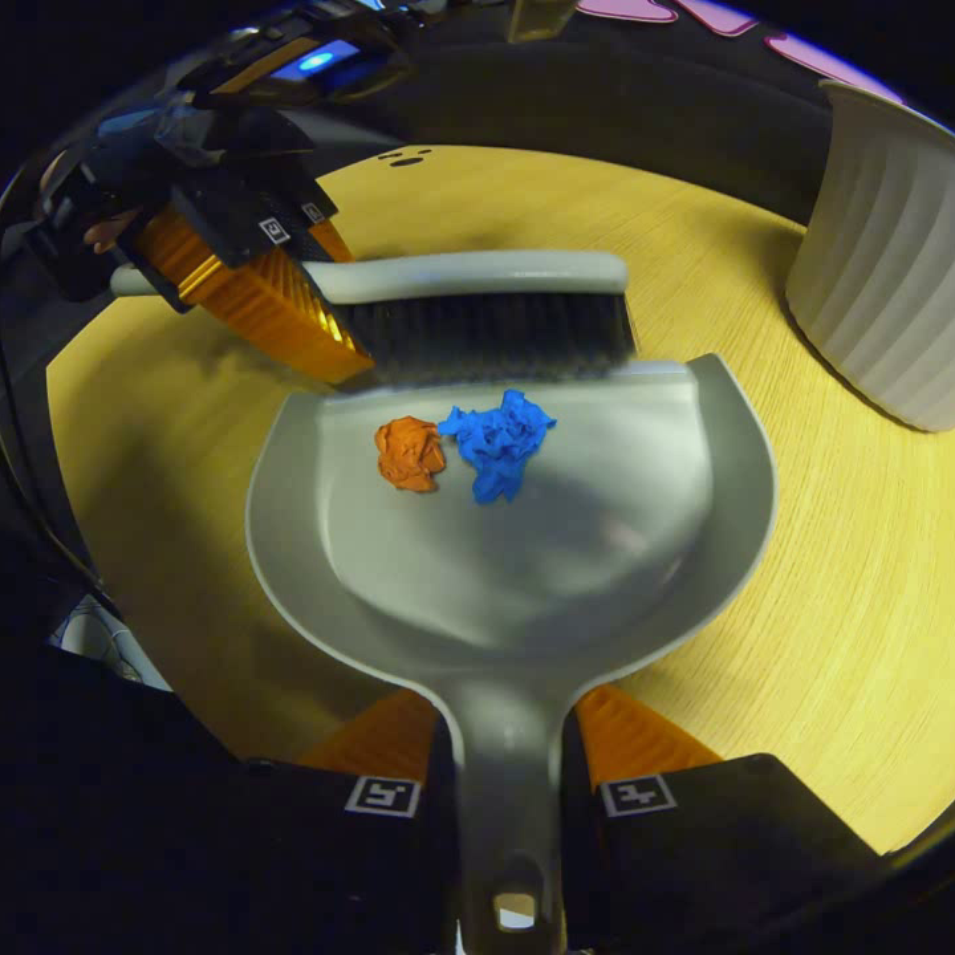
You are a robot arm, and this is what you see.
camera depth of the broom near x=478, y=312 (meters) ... 0.154
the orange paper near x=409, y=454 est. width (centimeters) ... 2.7
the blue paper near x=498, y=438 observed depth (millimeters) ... 165
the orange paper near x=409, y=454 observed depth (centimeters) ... 16.6
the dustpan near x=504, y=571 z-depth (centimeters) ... 15.0
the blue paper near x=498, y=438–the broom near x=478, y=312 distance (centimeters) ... 5.8
